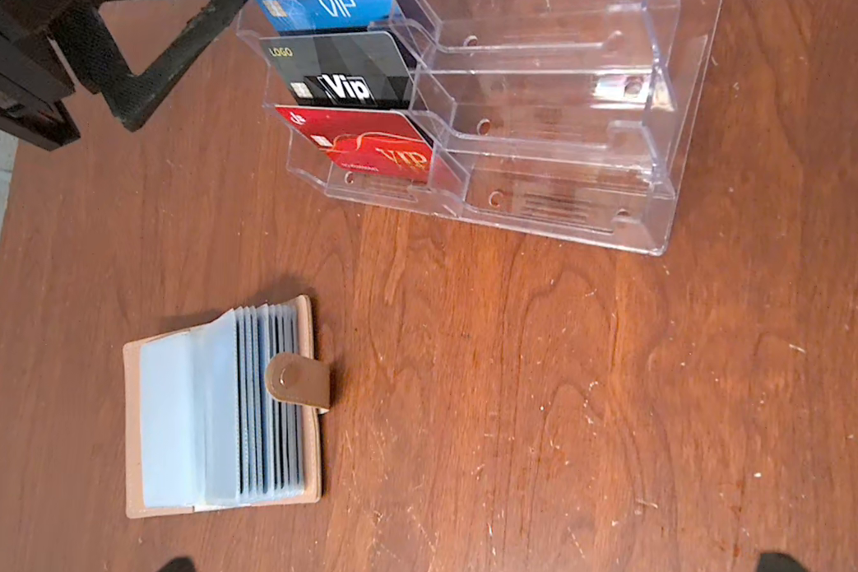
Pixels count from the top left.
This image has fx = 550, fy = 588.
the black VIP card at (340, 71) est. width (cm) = 3.3
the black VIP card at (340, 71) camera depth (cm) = 24.0
